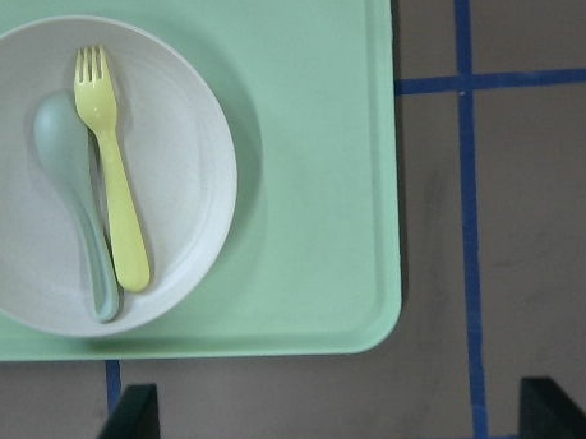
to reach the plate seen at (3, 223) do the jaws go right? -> Nope
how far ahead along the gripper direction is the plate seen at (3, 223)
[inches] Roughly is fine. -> 10 inches along the approach axis.
